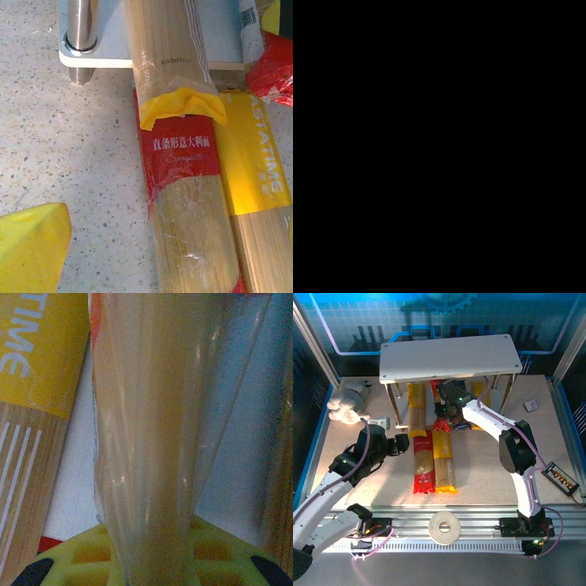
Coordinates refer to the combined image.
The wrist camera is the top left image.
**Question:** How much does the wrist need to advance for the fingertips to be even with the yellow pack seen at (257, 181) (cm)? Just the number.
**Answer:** 17.6

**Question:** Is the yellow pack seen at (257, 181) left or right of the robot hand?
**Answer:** right

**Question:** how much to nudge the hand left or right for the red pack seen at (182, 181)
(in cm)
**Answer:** right 0.3

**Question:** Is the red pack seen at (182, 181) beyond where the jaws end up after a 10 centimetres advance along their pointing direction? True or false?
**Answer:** True

